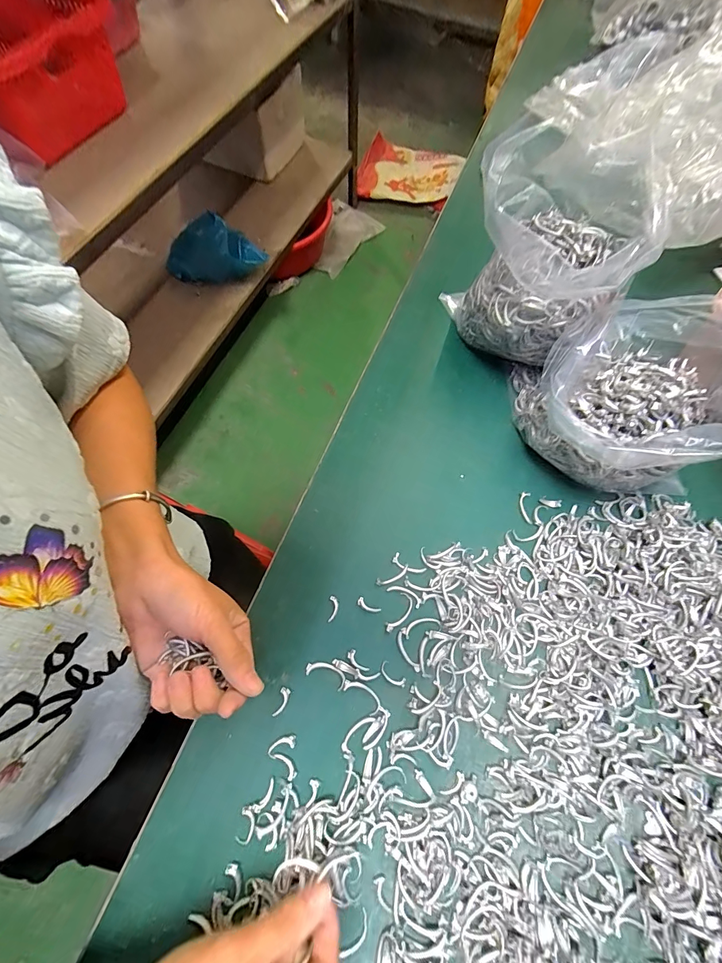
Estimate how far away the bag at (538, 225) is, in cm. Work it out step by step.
Endpoints: (563, 135), (463, 341)
Actual size: about 20.8 cm
Size in pixels = sqrt((563 - 463)^2 + (341 - 135)^2) = 229 px
Focal length: about 370 px
Depth = focal length * actual size / size in pixels = 370 * 20.8 / 229 = 33.6 cm
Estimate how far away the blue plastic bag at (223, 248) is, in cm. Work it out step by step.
Endpoints: (180, 231), (244, 279)
Actual size: about 21.7 cm
Size in pixels = sqrt((244 - 180)^2 + (279 - 231)^2) = 80 px
Depth = focal length * actual size / size in pixels = 370 * 21.7 / 80 = 100.4 cm
